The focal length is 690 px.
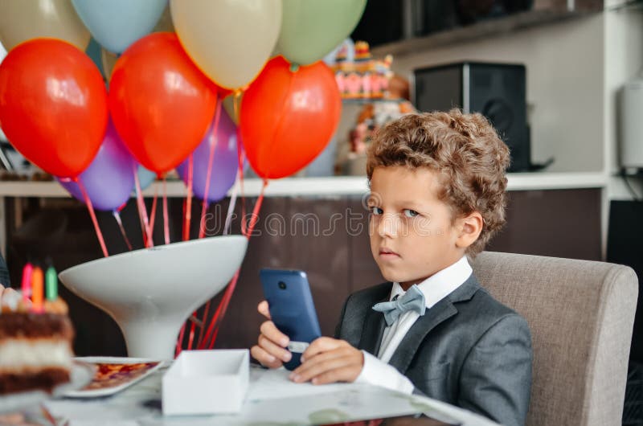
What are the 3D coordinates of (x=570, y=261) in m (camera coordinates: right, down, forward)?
(0.38, 0.07, 1.05)

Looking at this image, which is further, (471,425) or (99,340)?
(99,340)

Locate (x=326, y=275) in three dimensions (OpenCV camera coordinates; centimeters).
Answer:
(2, 22, 240)

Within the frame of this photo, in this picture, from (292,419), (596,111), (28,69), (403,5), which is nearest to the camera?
(292,419)

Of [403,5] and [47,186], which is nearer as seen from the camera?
[47,186]

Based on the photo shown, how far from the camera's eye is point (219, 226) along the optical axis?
7.81 feet

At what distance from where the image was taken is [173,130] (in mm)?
1568

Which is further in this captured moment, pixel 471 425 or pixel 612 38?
pixel 612 38

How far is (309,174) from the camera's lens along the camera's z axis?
2.83 m

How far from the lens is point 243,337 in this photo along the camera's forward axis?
7.77ft

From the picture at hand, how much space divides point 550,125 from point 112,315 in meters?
2.19

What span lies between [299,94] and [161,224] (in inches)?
35.0

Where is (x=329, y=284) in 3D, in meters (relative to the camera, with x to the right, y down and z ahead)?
(0.03, 0.25, 2.41)

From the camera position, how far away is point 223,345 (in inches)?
93.2

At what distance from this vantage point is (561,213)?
2801 mm

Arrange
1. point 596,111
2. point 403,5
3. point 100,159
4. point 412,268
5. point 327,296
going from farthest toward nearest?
point 403,5
point 596,111
point 327,296
point 100,159
point 412,268

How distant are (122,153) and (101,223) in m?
0.70

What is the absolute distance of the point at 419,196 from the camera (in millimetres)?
1058

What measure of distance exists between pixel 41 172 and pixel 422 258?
2.05 m

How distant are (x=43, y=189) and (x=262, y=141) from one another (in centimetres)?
118

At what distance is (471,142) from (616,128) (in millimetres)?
2047

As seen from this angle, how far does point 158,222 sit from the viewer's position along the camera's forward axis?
236cm

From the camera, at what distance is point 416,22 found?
12.6 feet
